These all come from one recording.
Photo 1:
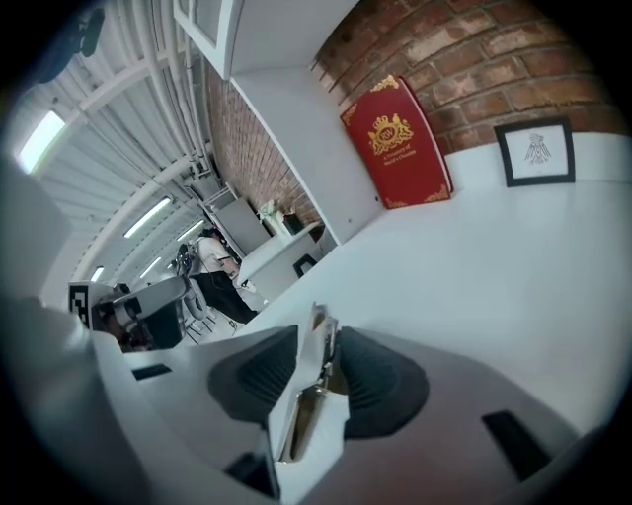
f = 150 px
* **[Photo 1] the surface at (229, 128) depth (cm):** 102.9
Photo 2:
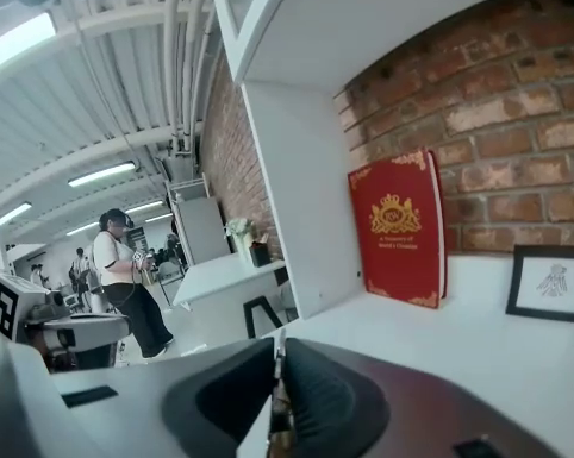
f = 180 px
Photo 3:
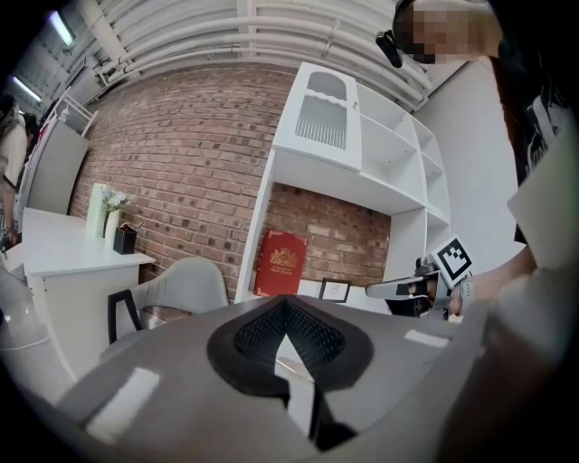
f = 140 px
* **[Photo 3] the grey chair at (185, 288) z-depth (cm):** 54.2
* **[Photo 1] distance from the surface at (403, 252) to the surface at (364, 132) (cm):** 29.1
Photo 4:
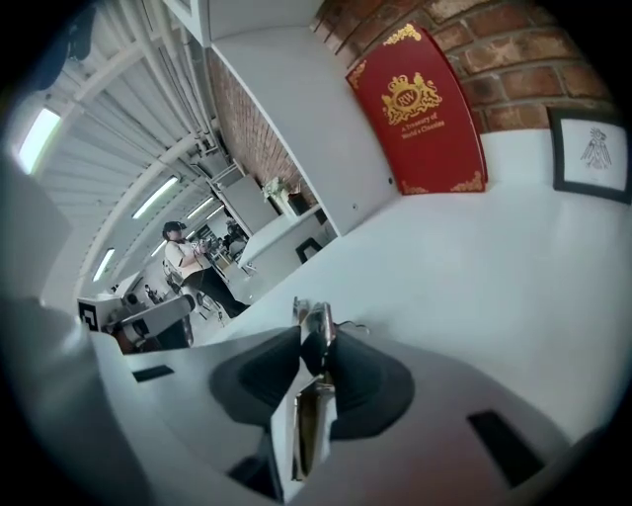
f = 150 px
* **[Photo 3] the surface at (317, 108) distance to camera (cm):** 41.6
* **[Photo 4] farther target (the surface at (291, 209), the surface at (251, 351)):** surface at (291, 209)
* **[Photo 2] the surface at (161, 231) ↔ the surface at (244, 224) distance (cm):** 395.2
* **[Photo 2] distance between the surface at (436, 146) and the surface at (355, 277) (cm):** 35.2
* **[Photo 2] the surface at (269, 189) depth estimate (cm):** 32.8
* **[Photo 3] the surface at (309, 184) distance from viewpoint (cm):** 58.4
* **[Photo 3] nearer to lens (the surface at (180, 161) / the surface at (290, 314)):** surface at (290, 314)
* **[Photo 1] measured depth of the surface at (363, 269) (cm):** 23.1
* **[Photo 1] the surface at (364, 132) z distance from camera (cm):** 28.1
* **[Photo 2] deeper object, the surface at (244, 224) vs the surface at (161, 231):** surface at (161, 231)
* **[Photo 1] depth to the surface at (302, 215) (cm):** 113.8
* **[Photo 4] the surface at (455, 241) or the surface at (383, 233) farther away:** surface at (383, 233)
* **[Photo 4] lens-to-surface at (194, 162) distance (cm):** 226.5
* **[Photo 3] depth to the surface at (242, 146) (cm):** 69.4
